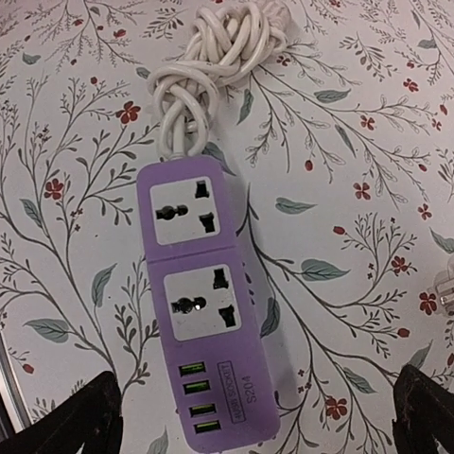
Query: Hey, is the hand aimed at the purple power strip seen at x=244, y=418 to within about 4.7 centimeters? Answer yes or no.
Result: No.
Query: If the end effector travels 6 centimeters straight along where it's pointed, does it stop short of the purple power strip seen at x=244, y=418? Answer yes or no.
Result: No.
